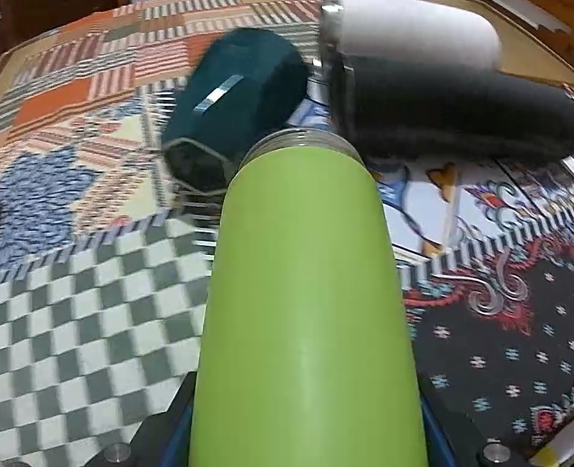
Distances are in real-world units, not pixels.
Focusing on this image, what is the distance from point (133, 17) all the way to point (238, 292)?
1.124 m

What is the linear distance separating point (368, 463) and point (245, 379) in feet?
0.110

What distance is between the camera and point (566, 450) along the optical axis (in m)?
0.253

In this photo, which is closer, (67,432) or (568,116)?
(67,432)

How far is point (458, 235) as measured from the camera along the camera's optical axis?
0.192 meters

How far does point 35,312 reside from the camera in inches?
6.32

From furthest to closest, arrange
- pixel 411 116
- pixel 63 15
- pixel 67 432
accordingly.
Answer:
pixel 63 15, pixel 411 116, pixel 67 432

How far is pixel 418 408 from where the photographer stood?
0.274 ft

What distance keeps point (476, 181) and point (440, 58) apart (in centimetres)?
9.1

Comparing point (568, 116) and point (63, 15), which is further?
point (63, 15)

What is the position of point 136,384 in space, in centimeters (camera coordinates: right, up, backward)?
(-6.4, -6.1, -14.0)

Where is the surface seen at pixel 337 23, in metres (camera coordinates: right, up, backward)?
(0.032, 0.142, -0.224)

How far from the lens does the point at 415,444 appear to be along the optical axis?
74 mm

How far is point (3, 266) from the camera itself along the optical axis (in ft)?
0.589

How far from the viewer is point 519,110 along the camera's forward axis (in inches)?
7.79

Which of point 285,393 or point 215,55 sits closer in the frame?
point 285,393

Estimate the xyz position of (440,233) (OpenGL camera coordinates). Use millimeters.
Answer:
(82, 1, -192)

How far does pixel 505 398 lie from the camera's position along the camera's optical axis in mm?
132

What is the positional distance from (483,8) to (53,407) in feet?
5.754

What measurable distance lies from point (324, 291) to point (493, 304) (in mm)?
118

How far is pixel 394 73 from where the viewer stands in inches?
7.39

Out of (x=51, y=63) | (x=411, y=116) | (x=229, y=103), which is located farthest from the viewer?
(x=51, y=63)

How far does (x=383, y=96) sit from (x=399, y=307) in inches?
5.13
